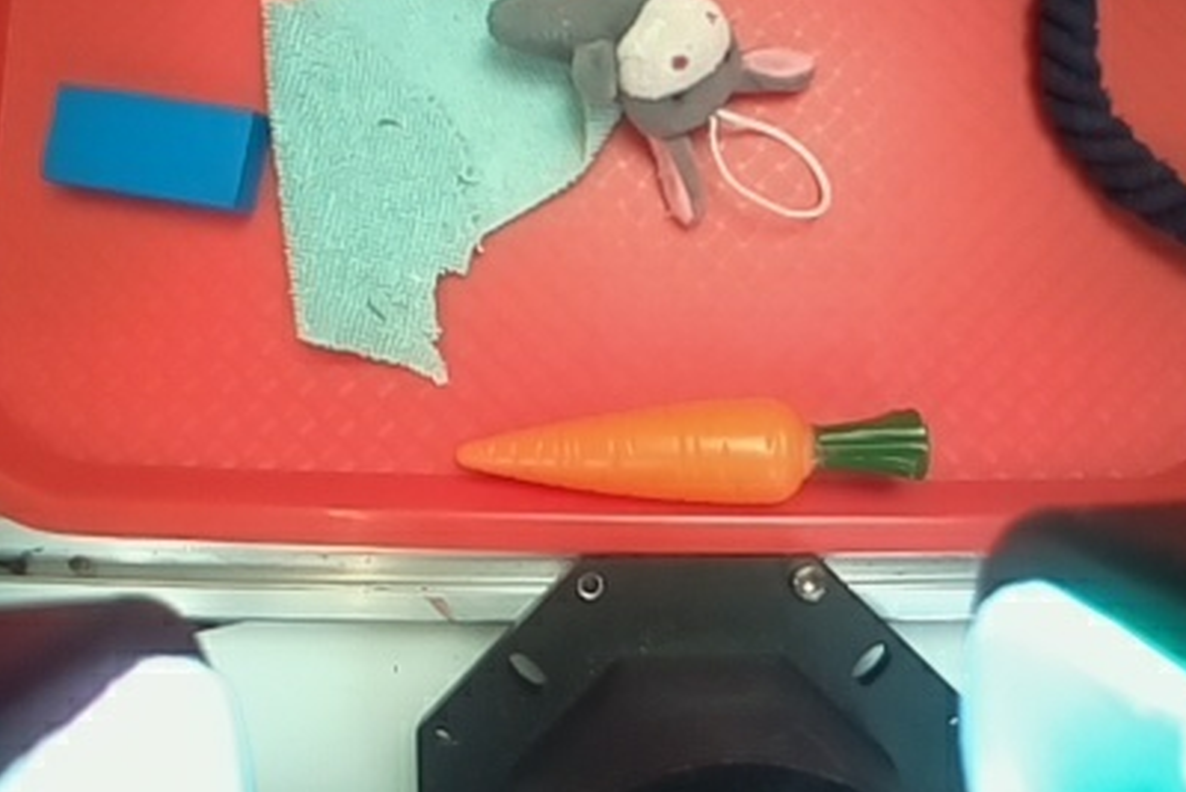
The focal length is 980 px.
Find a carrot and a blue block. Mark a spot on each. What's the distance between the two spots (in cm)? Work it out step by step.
Carrot: pixel (692, 452), depth ≈ 25.5 cm
Blue block: pixel (155, 146), depth ≈ 27.3 cm
Gap across the image ≈ 17.1 cm
Depth gap = 27.3 - 25.5 = 1.8 cm
Total distance = √(gap across the image² + depth gap²) = √(17.1² + 1.8²) = 17.2 cm
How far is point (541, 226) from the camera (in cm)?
27.7
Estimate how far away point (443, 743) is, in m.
0.255
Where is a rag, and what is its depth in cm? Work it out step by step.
Pixel: (410, 143)
Edges: (279, 178), (601, 147)
Span in pixels = √((601 - 279)² + (178 - 147)²) = 323 px
True span ≈ 9.2 cm
Distance = focal length × true span / span in pixels = 980 × 9.2 / 323 = 27.9 cm
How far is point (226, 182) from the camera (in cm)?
27.2
